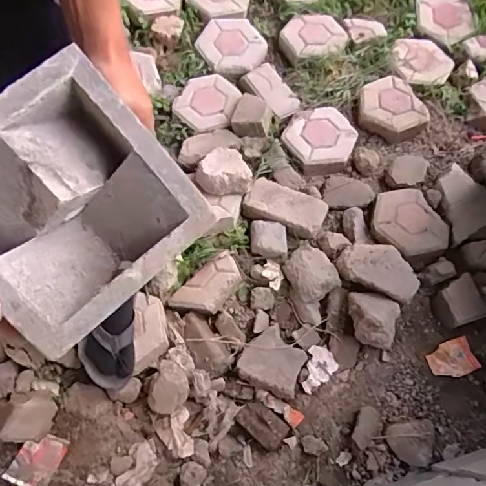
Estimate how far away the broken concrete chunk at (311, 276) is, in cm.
108.3
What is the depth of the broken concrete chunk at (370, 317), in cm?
103.2
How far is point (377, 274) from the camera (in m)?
1.040
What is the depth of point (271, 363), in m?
1.018
